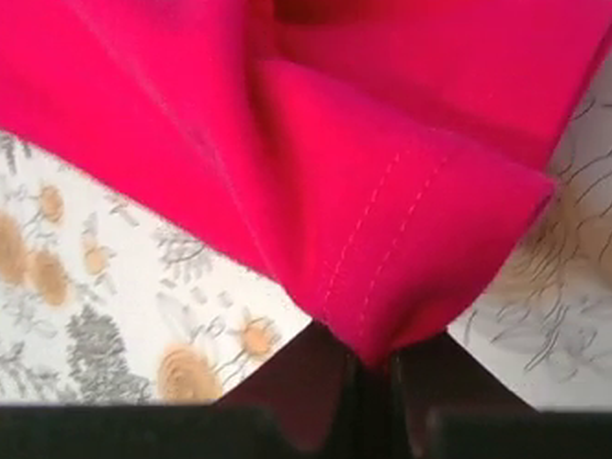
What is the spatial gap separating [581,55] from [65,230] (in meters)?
0.267

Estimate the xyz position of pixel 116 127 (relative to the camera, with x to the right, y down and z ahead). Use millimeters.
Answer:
(-58, -32, 231)

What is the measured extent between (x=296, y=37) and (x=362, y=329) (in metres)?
0.118

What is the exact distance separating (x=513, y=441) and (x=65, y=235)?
343 millimetres

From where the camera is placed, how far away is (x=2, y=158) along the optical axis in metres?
0.377

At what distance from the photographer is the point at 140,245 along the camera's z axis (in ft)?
1.039

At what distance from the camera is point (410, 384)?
85 millimetres

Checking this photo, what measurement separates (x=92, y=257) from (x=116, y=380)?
0.193 ft

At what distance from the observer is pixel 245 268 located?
0.275 meters

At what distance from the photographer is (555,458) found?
1.27 inches

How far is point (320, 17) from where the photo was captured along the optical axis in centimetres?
20.1

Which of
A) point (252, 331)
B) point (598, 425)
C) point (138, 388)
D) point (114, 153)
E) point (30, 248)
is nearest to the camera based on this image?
point (598, 425)

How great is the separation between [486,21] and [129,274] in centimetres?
21.0

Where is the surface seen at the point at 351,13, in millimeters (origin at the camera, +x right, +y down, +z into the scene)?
(13, -59, 195)

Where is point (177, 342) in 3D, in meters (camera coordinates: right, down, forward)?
(-0.053, 0.047, 0.314)

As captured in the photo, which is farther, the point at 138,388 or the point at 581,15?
the point at 138,388

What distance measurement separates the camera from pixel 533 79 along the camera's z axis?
0.156m

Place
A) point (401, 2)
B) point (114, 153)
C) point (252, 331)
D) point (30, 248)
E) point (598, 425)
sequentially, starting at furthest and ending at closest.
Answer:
point (30, 248) → point (252, 331) → point (114, 153) → point (401, 2) → point (598, 425)

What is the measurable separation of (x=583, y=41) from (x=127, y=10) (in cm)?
11.7

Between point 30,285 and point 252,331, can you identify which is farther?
point 30,285

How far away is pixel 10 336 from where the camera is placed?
0.412 meters

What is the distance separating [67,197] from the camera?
34.7 cm

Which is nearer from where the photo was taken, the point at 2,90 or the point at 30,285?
the point at 2,90
